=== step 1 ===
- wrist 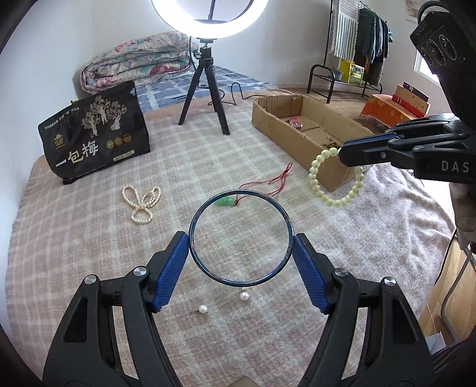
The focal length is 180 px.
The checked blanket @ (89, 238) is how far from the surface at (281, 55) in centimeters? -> 216.8
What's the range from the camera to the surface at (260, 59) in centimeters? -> 155.1
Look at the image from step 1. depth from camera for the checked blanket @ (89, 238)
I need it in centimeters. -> 19.1
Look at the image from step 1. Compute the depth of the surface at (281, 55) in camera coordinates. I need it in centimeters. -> 158.9
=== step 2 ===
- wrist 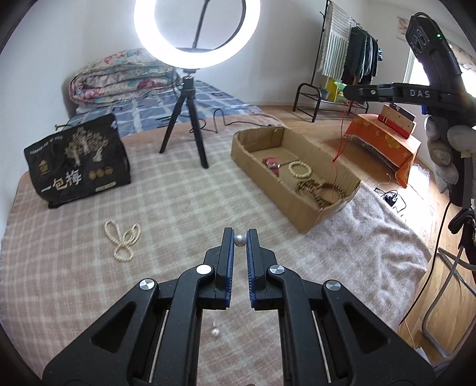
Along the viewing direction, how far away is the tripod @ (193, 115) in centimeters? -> 36.1
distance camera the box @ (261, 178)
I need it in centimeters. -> 33.3
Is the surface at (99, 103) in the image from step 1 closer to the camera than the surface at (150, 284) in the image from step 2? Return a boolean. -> false
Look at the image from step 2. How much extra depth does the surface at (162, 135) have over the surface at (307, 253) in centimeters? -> 23.4
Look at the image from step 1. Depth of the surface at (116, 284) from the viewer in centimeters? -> 6.4
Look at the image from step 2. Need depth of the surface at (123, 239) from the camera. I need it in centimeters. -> 23.6
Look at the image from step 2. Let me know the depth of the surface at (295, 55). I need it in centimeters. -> 169.0
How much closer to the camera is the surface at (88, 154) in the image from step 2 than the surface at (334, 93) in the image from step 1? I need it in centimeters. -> 165.1
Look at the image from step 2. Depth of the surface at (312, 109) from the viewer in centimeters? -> 209.6
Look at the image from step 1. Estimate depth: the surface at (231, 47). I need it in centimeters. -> 135.7
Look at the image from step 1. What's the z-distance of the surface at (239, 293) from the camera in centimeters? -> 16.6
